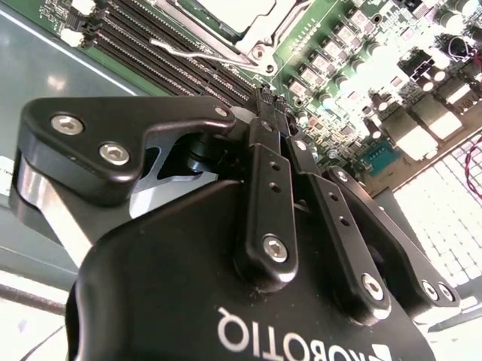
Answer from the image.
Looking at this photo, what's the depth of the motherboard seen at (377, 84)? -> I'd estimate 19.6 centimeters.
Depth to the cpu cover seen at (260, 34), please. -> Somewhere near 17.2 centimeters.
Estimate the distance from the camera to the locking lever seen at (202, 55). -> It's roughly 18.4 centimeters from the lens.
